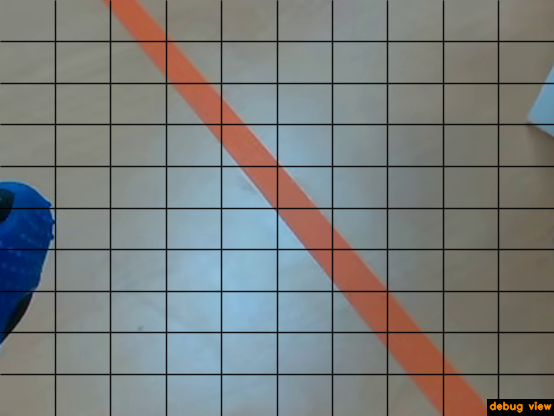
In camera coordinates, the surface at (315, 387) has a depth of 281mm.
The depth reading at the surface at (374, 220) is 334mm.
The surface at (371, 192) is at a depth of 343mm.
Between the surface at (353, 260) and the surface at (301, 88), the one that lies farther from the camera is the surface at (301, 88).
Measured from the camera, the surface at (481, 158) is 365mm away.
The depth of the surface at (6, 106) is 355mm.
